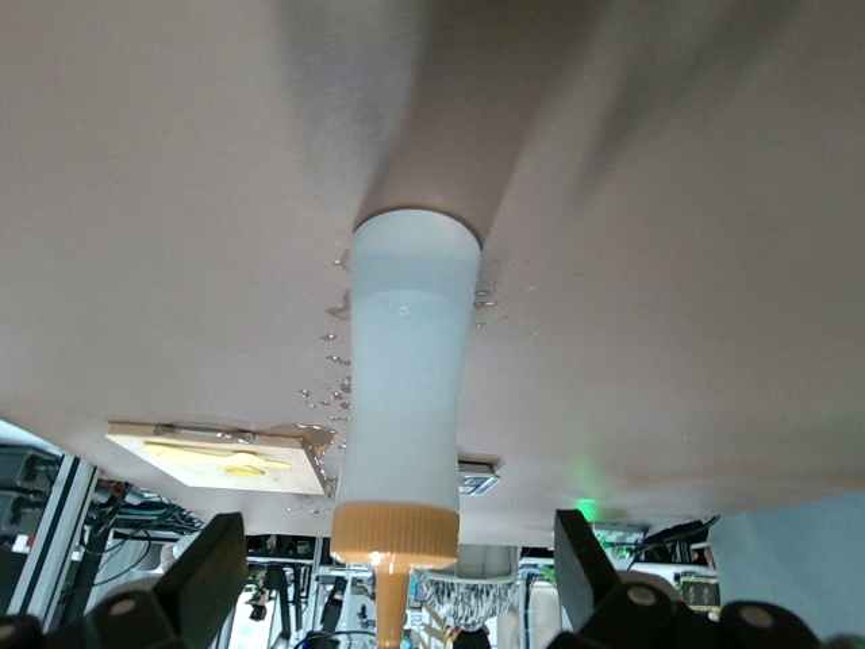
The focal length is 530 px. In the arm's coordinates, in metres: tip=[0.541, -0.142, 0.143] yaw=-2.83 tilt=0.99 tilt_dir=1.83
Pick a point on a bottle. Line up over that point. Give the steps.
Bottle: pixel (404, 380)
Spot straight below the gripper: (431, 161)
Gap right in the image ≈ -0.006 m
Gap up in the image ≈ -0.038 m
Image right, in the arm's axes = (cos(yaw), sin(yaw)) = (cos(-2.83), sin(-2.83)) = (-0.952, -0.307)
Image up, in the arm's axes = (-sin(yaw), cos(yaw)) = (0.307, -0.952)
Move = gap right × image right + gap up × image up = -0.006 × (-0.952, -0.307) + (-0.038) × (0.307, -0.952) = (-0.006, 0.038) m
Target = tip + move = (0.541, -0.142) + (-0.006, 0.038) = (0.535, -0.104) m
Distance to move = √((-0.006)² + 0.038²) = 0.038 m
Already lined up (within 0.02 m)? 0.038 ≥ 0.02, so no
